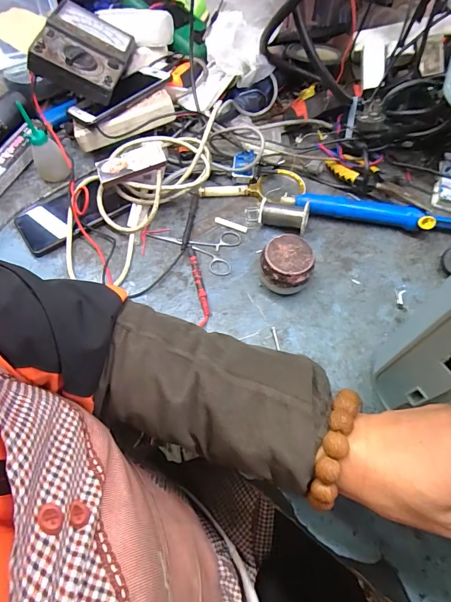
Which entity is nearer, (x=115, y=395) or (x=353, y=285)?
(x=115, y=395)

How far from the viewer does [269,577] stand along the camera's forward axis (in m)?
0.482

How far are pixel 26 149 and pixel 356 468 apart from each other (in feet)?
1.921

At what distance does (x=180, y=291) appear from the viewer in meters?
0.463

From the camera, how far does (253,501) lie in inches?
18.82

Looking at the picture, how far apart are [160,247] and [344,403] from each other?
0.307m

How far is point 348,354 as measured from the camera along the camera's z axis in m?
0.426

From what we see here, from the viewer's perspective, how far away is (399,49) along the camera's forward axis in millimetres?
538

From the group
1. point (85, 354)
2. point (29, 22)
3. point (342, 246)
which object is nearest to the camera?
point (85, 354)

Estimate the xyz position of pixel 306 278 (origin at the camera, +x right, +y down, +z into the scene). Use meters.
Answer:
(0.094, -0.026, 0.428)

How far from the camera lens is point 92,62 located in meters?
0.491

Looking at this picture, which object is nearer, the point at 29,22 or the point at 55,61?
the point at 55,61

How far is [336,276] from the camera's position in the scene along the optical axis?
47.7 centimetres

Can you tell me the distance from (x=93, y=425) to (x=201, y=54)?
664 millimetres

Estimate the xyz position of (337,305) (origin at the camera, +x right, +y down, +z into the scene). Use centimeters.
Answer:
(13.7, 0.4, 45.5)

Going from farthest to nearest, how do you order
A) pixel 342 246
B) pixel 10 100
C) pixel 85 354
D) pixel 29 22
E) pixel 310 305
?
pixel 29 22, pixel 10 100, pixel 342 246, pixel 310 305, pixel 85 354

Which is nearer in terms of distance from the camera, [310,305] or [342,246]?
[310,305]

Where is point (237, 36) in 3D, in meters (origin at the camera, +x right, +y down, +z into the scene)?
(0.018, -0.382, 0.519)

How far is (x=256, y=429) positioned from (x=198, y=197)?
1.175 ft

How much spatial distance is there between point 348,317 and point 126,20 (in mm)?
608

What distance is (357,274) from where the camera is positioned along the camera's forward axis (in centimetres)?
47.7

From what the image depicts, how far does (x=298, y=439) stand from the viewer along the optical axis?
11.09 inches

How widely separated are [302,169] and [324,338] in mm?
276
